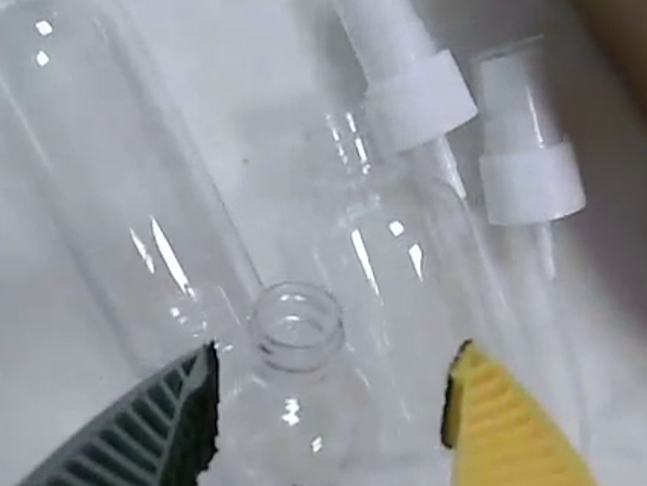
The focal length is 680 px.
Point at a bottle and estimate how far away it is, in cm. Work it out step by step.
Position in the image: (137, 209)
Opposite edges: (31, 156), (163, 91)
Apparent span = √((163 − 31)² + (156 − 91)²) = 147 px
True span ≈ 4.3 cm
Distance from the camera = focal length × true span ÷ apparent span = 680 × 4.3 ÷ 147 = 19.9 cm
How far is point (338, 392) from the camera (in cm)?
20.5
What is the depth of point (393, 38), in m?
0.169
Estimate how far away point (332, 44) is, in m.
0.181
